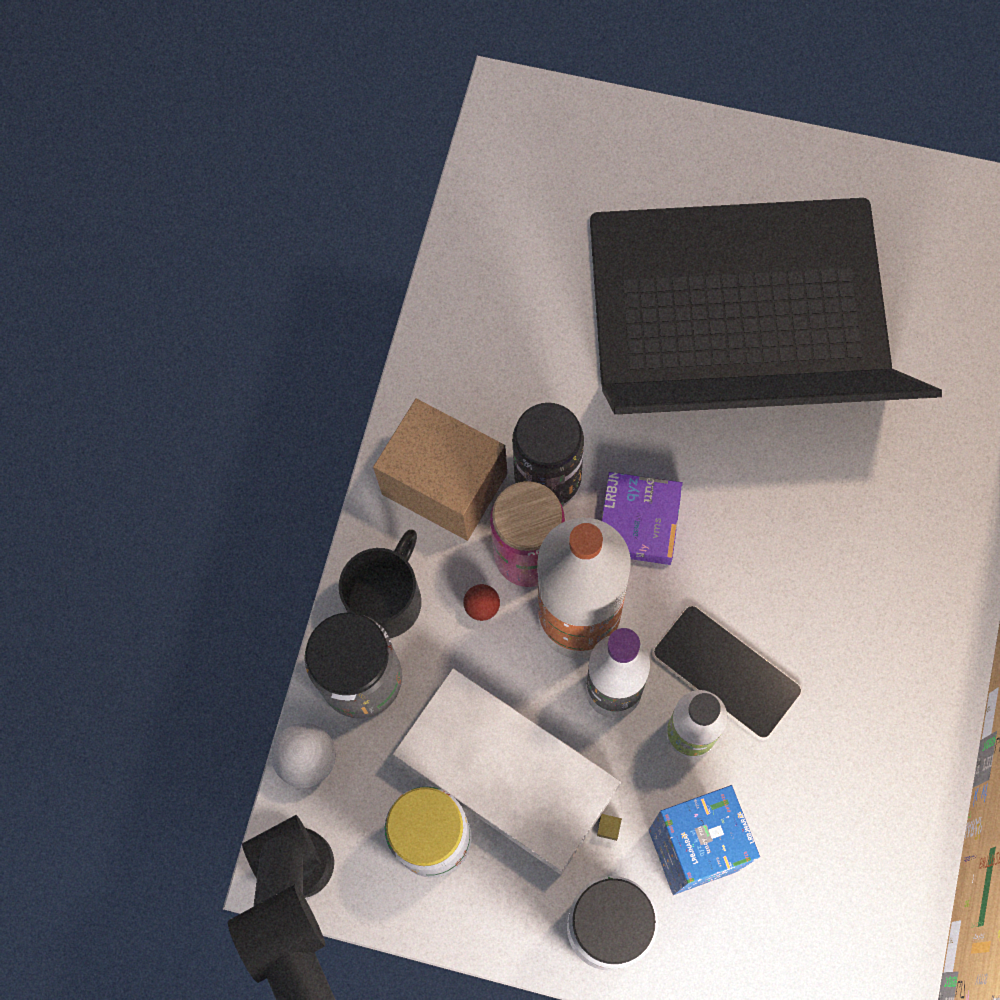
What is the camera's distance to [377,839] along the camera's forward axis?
1625mm

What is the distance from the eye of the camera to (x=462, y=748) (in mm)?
1603

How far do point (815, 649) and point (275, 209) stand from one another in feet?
4.815

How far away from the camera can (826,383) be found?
1.652 metres

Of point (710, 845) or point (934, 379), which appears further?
point (934, 379)

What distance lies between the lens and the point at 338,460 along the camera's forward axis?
260.2 cm

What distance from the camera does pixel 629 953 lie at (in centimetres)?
143.6

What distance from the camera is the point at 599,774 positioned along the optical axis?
159.1 centimetres

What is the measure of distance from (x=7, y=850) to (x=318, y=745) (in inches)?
41.38

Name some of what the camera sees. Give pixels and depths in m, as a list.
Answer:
- box (703, 840): 1.439 m

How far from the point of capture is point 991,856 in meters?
1.486

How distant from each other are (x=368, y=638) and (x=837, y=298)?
2.221ft

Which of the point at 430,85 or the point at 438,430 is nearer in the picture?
the point at 438,430

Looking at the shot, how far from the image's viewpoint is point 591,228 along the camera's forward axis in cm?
182.1

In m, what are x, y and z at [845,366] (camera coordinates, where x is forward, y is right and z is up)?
(1.758, 0.391, 0.151)

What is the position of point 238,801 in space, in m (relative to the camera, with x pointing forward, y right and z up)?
(2.435, -0.409, -0.472)

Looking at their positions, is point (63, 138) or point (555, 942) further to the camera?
point (63, 138)

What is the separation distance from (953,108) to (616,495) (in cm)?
144.4
